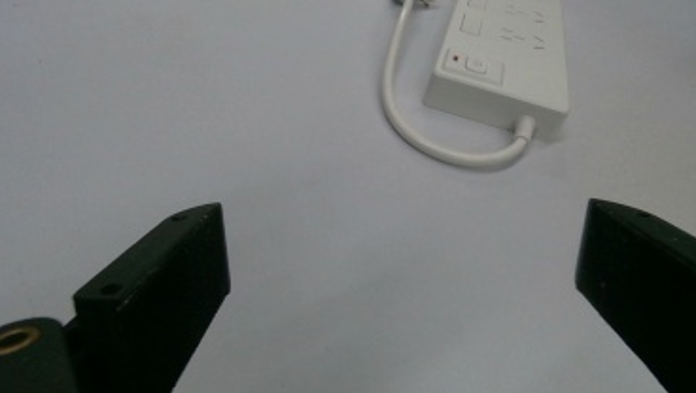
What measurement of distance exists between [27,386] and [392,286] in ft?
0.465

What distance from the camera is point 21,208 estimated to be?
0.608 ft

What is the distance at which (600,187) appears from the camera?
0.772 ft

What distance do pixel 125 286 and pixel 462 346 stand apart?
5.41 inches

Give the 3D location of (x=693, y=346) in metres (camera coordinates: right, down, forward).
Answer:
(0.058, 0.025, 0.066)

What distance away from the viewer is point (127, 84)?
0.247 metres

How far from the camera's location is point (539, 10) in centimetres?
32.7

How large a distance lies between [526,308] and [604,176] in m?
0.116

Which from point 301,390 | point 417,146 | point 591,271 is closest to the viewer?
point 591,271

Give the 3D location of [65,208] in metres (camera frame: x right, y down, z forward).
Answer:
(-0.128, 0.006, 0.188)

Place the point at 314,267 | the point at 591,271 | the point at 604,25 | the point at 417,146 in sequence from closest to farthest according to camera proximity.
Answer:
the point at 591,271, the point at 314,267, the point at 417,146, the point at 604,25

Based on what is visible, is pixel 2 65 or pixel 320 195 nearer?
pixel 320 195

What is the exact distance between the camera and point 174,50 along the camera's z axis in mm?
275

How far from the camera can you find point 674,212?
0.228m

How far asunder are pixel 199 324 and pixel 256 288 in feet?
0.289

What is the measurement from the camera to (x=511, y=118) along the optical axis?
25.2cm

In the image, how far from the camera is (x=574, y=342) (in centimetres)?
17.1

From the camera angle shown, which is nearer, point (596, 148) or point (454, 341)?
point (454, 341)

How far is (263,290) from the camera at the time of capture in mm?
172

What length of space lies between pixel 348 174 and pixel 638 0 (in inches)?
17.00

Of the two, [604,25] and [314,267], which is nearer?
[314,267]

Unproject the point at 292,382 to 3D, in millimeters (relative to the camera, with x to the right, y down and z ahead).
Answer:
(-20, 68, 150)

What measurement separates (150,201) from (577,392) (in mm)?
201
